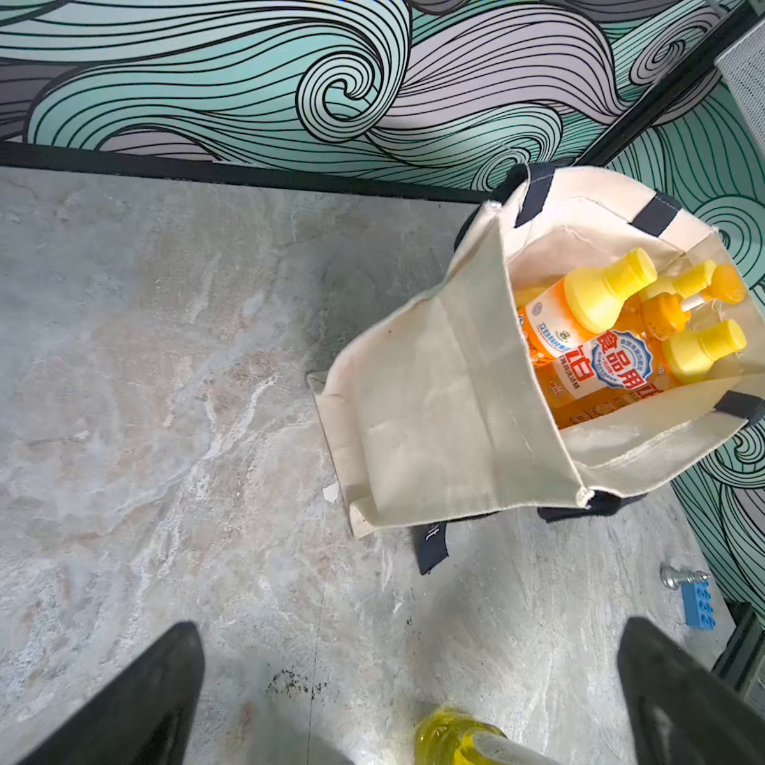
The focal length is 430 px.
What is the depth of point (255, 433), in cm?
37.0
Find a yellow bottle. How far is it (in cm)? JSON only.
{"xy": [572, 312], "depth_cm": 35.0}
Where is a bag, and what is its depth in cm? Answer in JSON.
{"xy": [449, 444], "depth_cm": 27.4}
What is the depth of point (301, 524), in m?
0.365
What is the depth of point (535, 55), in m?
0.517
